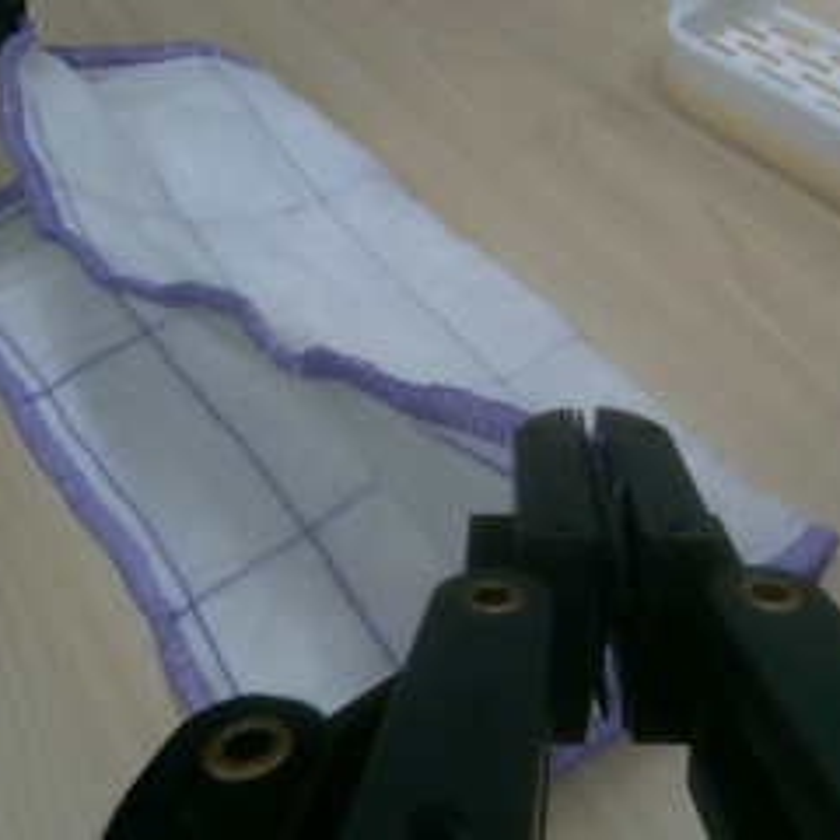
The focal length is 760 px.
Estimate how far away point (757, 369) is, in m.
0.22
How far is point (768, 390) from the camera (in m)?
0.22
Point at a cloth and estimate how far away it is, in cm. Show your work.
Pixel: (271, 358)
Edges: (154, 625), (465, 243)
Size in the image = √((465 − 154)² + (625 − 243)²) = 493 px
Actual size ≈ 14.8 cm
Depth = focal length × actual size / size in the image = 760 × 14.8 / 493 = 22.8 cm
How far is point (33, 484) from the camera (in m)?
0.21
